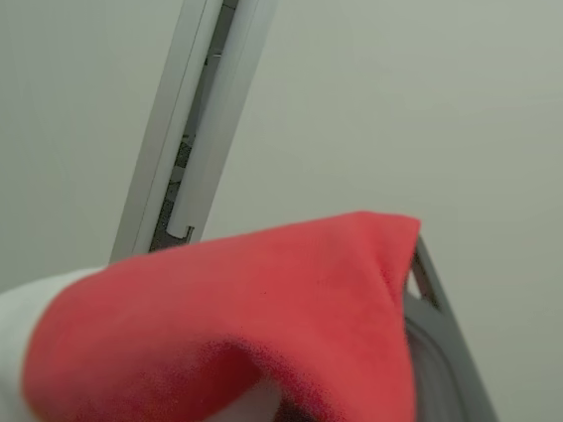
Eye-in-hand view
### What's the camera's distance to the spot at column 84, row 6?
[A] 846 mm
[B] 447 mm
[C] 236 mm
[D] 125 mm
B

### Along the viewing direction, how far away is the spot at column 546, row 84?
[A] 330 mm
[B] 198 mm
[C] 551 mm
C

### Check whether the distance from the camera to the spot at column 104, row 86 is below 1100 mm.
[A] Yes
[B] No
A

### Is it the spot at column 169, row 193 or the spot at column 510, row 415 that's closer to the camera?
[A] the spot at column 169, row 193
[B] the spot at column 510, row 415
A

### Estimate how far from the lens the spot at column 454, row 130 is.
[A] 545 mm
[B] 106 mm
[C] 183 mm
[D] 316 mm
A

